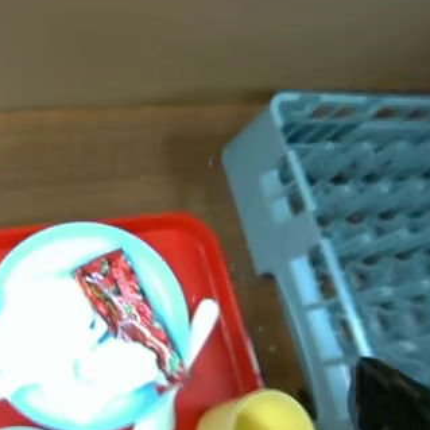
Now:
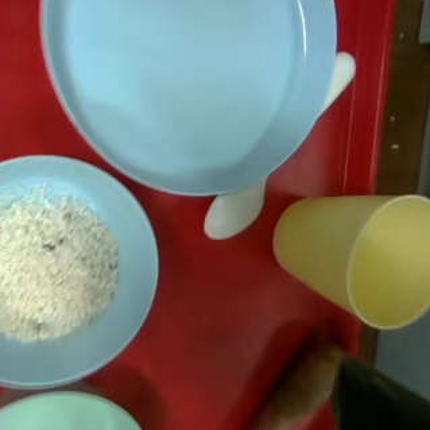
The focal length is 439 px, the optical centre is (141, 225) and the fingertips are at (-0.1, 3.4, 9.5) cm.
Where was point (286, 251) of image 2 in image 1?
out of view
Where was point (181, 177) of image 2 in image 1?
[103, 417]
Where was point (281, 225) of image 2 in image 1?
out of view
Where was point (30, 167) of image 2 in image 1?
out of view
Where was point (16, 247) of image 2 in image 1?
out of view
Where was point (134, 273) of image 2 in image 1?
out of view
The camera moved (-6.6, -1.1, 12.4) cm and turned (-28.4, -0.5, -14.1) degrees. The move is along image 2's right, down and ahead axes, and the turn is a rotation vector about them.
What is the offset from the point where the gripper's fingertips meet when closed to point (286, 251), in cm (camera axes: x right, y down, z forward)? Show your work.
Same point in image 1: out of view, so can't triangulate
Depth by eye: about 29.1 cm
Right of the camera = (x - centre x) * depth / focal length = (286 - 141) * 29.1 / 439 = 9.6 cm
Down from the camera = (y - centre y) * depth / focal length = (251 - 225) * 29.1 / 439 = 1.7 cm
From the fingertips = (right, down, depth) - fingertips = (9.6, 1.7, 29.1) - (-0.1, 3.4, 9.5) = (9.7, -1.7, 19.6) cm
Between the fingers? no
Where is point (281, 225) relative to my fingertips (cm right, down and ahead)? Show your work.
Same point in image 1: out of view, so can't triangulate
Depth by eye: about 30.2 cm
Right of the camera = (x - centre x) * depth / focal length = (281 - 141) * 30.2 / 439 = 9.6 cm
Down from the camera = (y - centre y) * depth / focal length = (225 - 225) * 30.2 / 439 = 0.0 cm
From the fingertips = (right, down, depth) - fingertips = (9.6, 0.0, 30.2) - (-0.1, 3.4, 9.5) = (9.7, -3.4, 20.7) cm
Between the fingers? no
